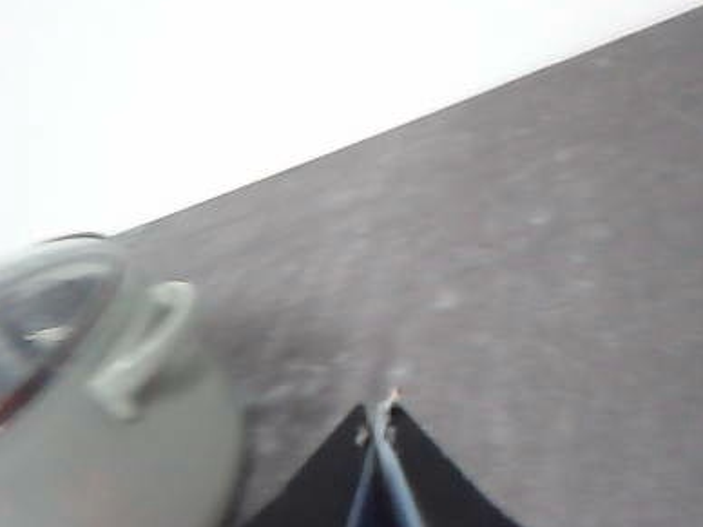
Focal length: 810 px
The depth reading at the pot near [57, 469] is 340 millimetres.
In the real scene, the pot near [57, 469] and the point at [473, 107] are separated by 530 millimetres, point to point.
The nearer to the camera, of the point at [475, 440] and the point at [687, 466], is the point at [687, 466].
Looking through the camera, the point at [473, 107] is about 756 millimetres away.
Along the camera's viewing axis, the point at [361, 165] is 773 millimetres out.
